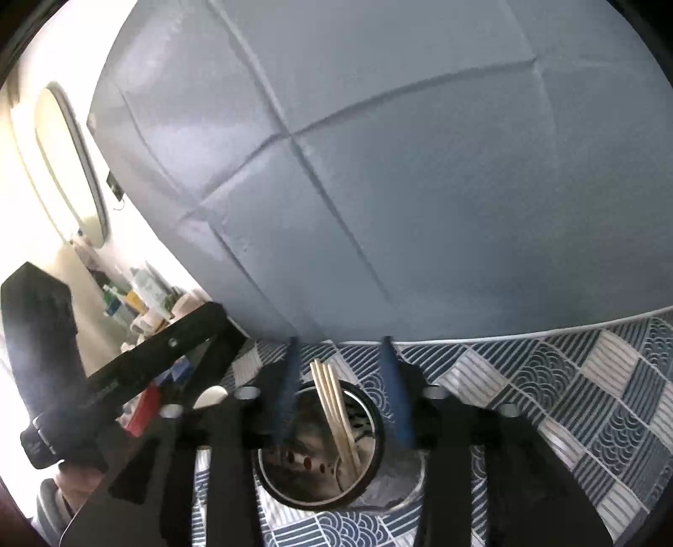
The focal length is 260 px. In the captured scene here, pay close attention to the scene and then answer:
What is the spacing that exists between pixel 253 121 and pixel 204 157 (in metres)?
0.087

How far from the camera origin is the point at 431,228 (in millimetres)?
216

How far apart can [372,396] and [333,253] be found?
0.670ft

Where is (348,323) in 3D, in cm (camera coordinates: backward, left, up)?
(-38.1, -1.9, -6.4)

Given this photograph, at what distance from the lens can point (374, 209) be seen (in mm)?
224

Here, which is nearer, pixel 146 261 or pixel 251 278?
pixel 251 278

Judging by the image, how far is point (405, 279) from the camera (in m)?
0.274

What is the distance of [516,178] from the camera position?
152mm

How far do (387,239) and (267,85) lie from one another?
0.592ft

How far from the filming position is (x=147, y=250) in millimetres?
482

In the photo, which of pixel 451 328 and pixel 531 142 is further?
pixel 451 328

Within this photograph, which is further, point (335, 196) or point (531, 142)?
point (335, 196)

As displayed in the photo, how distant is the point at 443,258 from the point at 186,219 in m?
0.352

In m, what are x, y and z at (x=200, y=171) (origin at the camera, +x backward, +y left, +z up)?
(-0.259, 0.161, 0.129)

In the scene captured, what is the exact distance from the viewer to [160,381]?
47.6 centimetres

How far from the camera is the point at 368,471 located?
0.413 ft

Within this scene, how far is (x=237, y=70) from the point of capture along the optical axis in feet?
0.521
